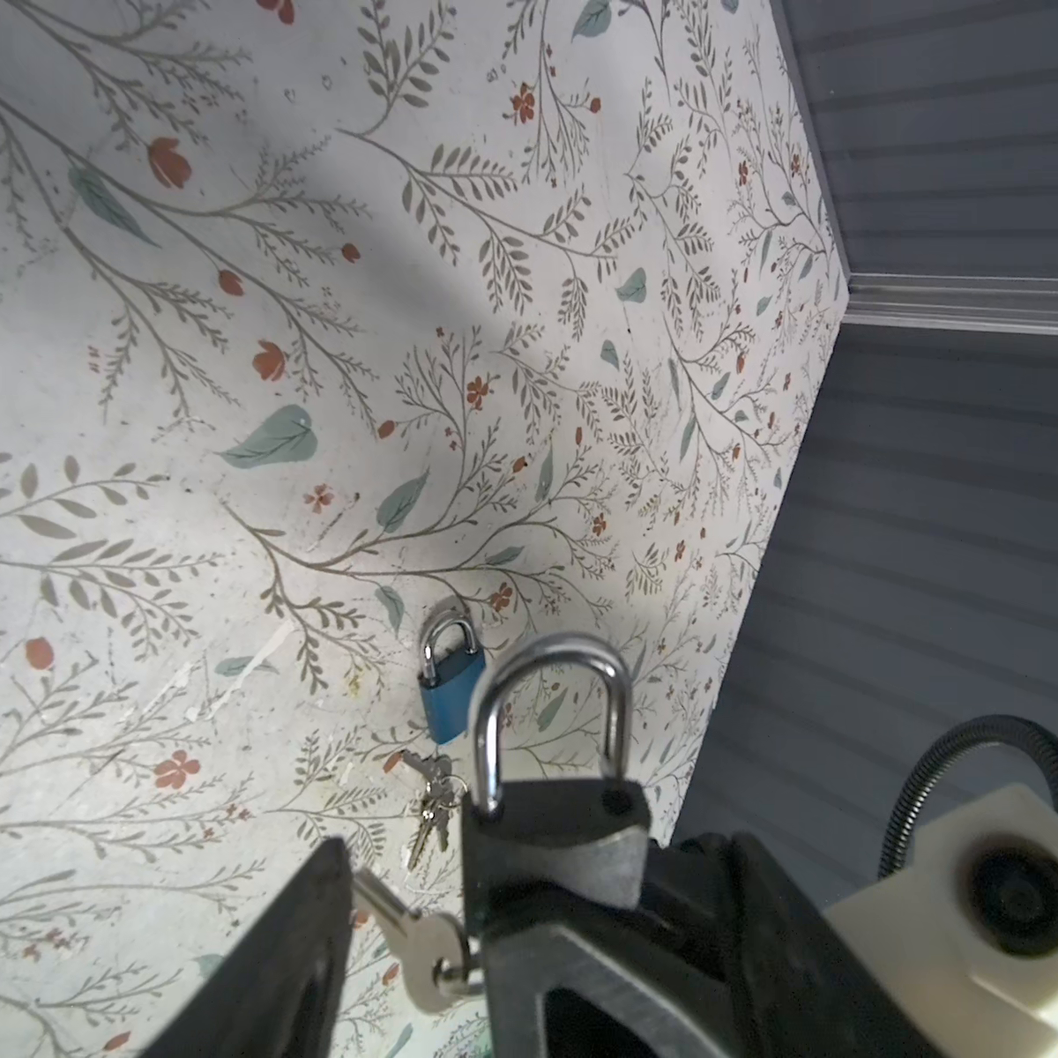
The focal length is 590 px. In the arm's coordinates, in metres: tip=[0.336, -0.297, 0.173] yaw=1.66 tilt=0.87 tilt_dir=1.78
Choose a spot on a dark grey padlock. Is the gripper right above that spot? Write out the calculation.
Dark grey padlock: at (548, 831)
Going straight down, the gripper lands at: (520, 867)
Error right in the image ≈ 0.005 m
Error up in the image ≈ 0.004 m
Image right, in the arm's axes = (cos(yaw), sin(yaw)) = (cos(1.66), sin(1.66)) = (-0.089, 0.996)
Image up, in the arm's axes = (-sin(yaw), cos(yaw)) = (-0.996, -0.089)
Move = error right * image right + error up * image up = 0.005 * (-0.089, 0.996) + 0.004 * (-0.996, -0.089) = (-0.004, 0.005) m
Target = tip + move = (0.336, -0.297) + (-0.004, 0.005) = (0.332, -0.292) m
Length of the move = sqrt((-0.004)^2 + 0.005^2) = 0.006 m
Lined up (within 0.02 m)? 0.006 < 0.02, so yes
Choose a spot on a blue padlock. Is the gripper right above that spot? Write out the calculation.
Blue padlock: at (449, 677)
Going straight down, the gripper lands at: (520, 867)
Error right in the image ≈ 0.110 m, after correcting for the viewing angle (in raw pixels, the point is left of the landing spot)
Error up in the image ≈ -0.084 m, after correcting for the viewing angle (in raw pixels, the point is above the landing spot)
Image right, in the arm's axes = (cos(yaw), sin(yaw)) = (cos(1.66), sin(1.66)) = (-0.089, 0.996)
Image up, in the arm's axes = (-sin(yaw), cos(yaw)) = (-0.996, -0.089)
Move = error right * image right + error up * image up = 0.110 * (-0.089, 0.996) + (-0.084) * (-0.996, -0.089) = (0.074, 0.117) m
Target = tip + move = (0.336, -0.297) + (0.074, 0.117) = (0.410, -0.180) m
Length of the move = sqrt(0.074^2 + 0.117^2) = 0.138 m
Lined up (within 0.02 m)? 0.138 >= 0.02, so no
